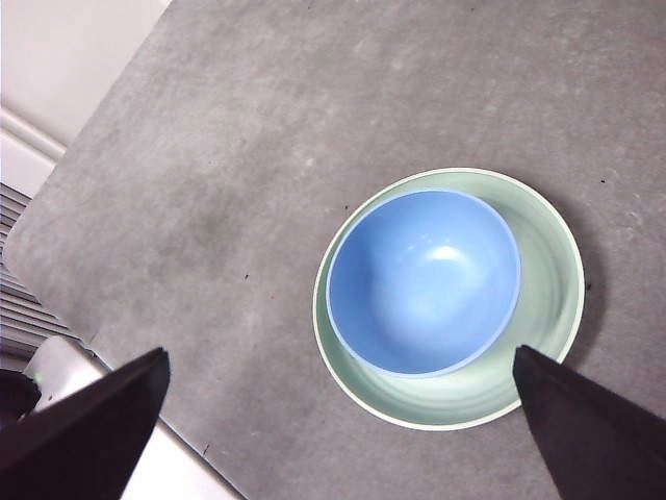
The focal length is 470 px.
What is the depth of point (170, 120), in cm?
64.7
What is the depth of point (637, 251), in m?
0.32
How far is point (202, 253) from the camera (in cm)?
50.5
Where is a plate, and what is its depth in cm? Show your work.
Position in the image: (546, 250)
Edges: (352, 397), (542, 198)
Size in pixels = √((542 - 352)² + (397 - 198)²) = 275 px
Actual size ≈ 19.7 cm
Distance from the camera = focal length × actual size / size in pixels = 470 × 19.7 / 275 = 33.7 cm
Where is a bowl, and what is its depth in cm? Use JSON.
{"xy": [425, 281], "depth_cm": 37.5}
